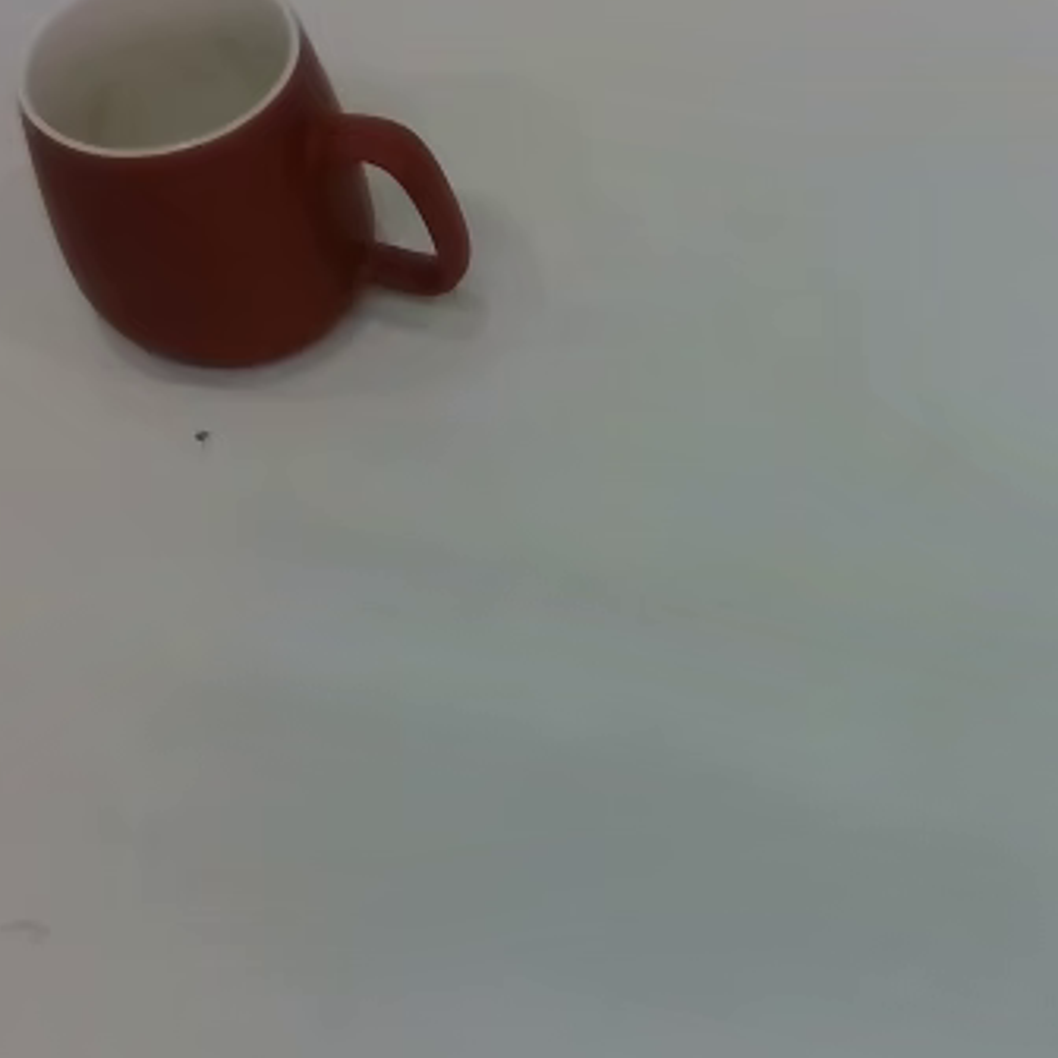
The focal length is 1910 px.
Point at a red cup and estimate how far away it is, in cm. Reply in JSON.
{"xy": [203, 174], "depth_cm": 53.0}
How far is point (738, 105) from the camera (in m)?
0.648
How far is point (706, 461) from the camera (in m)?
0.575
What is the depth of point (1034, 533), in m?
0.559
